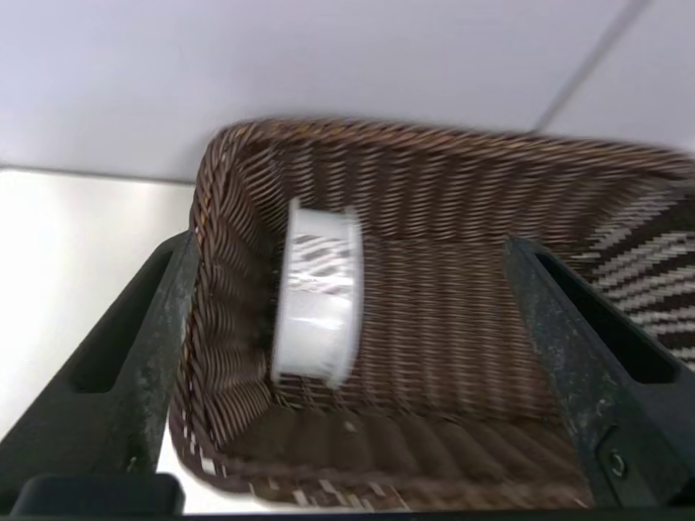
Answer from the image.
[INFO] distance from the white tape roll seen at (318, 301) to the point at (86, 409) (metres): 0.170
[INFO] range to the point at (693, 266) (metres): 0.280
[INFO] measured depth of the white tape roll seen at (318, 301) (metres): 0.236
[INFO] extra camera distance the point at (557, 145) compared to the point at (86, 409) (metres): 0.214
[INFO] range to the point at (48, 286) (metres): 0.338
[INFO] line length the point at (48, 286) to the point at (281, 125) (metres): 0.222
